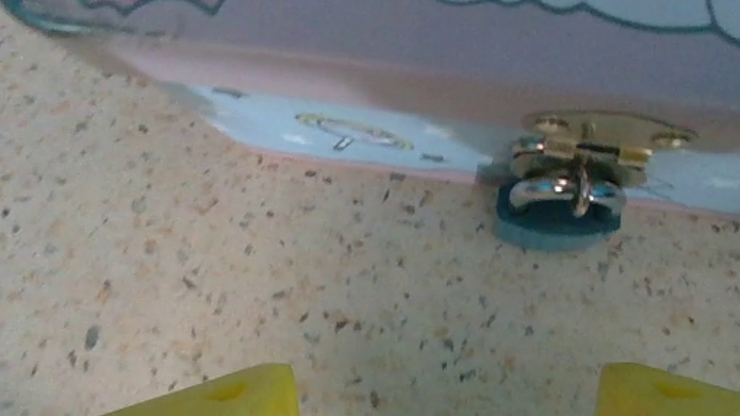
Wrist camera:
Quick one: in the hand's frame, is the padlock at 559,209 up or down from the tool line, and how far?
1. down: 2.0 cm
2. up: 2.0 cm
2
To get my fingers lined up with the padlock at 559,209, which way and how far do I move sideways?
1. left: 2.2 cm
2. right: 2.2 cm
2
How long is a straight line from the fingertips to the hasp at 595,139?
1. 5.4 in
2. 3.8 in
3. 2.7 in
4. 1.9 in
4
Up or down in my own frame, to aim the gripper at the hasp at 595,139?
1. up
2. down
1
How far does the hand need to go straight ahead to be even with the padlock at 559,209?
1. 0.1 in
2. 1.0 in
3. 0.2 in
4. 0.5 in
2
